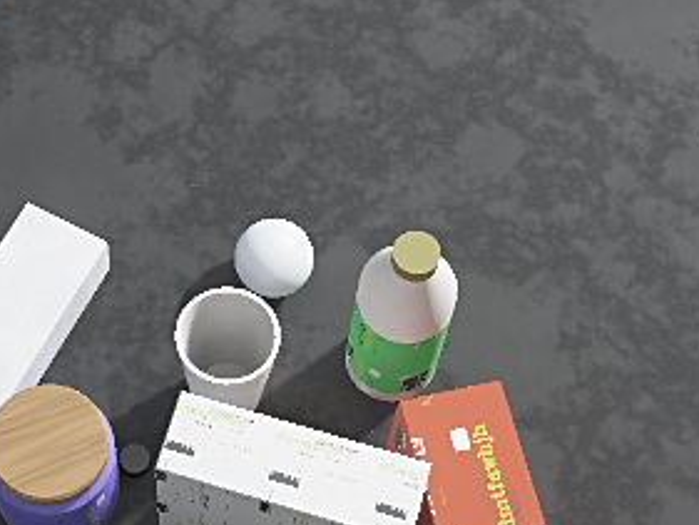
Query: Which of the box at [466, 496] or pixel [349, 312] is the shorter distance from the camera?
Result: The box at [466, 496]
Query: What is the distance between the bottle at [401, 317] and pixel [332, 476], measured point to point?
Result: 0.5 feet
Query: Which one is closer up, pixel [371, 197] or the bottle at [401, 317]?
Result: The bottle at [401, 317]
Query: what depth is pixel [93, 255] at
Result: 4.4 feet
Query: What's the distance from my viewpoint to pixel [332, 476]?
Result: 3.7 feet
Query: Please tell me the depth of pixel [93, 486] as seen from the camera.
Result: 4.0 feet
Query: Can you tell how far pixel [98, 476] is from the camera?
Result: 4.0 feet
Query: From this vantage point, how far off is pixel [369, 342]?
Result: 4.2 feet
